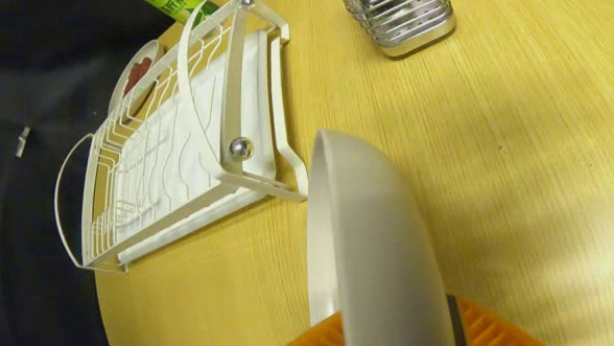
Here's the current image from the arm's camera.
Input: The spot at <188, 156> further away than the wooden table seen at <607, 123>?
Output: Yes
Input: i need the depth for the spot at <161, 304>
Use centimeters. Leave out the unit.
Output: 39.2
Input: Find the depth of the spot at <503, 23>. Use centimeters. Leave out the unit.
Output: 21.1
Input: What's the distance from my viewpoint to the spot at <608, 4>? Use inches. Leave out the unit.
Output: 6.1
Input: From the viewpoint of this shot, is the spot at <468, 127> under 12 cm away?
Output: No
